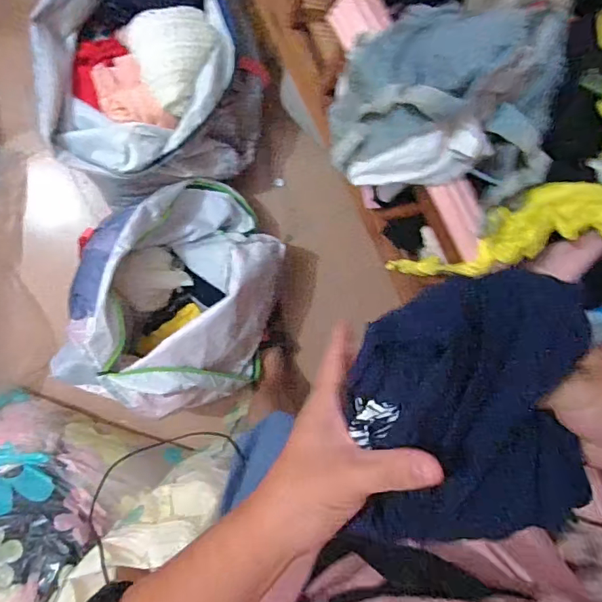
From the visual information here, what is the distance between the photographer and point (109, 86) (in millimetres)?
930

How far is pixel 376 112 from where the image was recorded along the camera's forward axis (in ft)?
1.607

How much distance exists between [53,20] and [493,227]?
3.140 ft

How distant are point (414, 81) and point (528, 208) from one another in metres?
0.193

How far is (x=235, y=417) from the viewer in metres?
1.221

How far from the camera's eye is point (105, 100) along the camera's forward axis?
0.924m

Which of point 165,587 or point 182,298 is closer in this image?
point 165,587

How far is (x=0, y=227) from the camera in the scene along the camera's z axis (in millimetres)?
1127

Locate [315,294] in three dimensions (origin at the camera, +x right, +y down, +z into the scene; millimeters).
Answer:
(40, -21, 1333)

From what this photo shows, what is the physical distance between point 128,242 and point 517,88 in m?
0.714

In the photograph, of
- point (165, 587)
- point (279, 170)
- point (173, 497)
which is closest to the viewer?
point (165, 587)

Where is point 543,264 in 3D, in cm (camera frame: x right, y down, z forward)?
(30.7, -4.7, 60.6)

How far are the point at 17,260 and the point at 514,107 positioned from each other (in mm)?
1157

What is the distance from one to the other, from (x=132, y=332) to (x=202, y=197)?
38.6 cm

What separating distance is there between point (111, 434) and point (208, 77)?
85.6 centimetres

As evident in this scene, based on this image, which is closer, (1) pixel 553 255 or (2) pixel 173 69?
(1) pixel 553 255

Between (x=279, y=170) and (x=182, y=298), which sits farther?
(x=279, y=170)

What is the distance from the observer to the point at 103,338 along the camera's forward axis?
85.2cm

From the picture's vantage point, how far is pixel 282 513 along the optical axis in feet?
0.945

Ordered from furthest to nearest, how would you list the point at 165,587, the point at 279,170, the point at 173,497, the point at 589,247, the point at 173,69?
the point at 279,170, the point at 173,69, the point at 173,497, the point at 589,247, the point at 165,587

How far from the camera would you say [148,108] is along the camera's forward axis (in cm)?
91.8

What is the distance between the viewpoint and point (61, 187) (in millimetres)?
1221

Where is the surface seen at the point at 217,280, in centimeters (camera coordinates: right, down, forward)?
(-19.5, -4.9, 106.6)
